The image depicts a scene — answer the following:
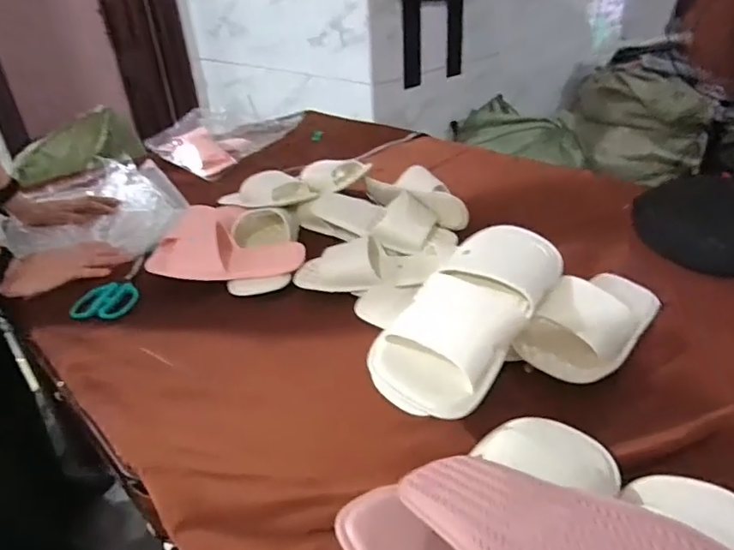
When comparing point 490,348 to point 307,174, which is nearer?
point 490,348

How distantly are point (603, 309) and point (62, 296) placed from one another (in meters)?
0.734

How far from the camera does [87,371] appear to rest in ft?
1.920

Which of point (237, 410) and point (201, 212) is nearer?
point (237, 410)

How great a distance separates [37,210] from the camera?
3.395 ft

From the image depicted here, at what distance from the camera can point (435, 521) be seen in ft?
1.085

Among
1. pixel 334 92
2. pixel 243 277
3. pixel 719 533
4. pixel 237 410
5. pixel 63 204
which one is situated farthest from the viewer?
pixel 334 92

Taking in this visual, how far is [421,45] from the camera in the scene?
2.130 m

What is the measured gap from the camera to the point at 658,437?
0.506 m

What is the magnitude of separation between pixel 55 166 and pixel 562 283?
136.5 centimetres

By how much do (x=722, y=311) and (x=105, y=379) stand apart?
0.744 meters

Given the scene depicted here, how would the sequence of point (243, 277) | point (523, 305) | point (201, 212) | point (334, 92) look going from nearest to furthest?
point (523, 305) → point (243, 277) → point (201, 212) → point (334, 92)

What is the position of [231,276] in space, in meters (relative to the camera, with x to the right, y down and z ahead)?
(-0.198, 0.002, 0.766)

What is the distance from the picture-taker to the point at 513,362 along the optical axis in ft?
1.879

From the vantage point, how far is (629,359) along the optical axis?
0.582 m

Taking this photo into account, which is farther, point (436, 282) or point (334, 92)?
point (334, 92)

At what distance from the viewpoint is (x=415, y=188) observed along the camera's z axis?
2.820 feet

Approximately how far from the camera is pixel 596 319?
567 millimetres

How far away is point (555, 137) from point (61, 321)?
6.274 ft

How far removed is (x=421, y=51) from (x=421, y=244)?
1.589 metres

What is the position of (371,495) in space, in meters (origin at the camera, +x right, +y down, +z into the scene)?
(0.004, 0.164, 0.388)

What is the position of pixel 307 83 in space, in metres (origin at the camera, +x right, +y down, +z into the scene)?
(-0.282, -0.906, 2.466)

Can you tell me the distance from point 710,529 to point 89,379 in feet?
1.947
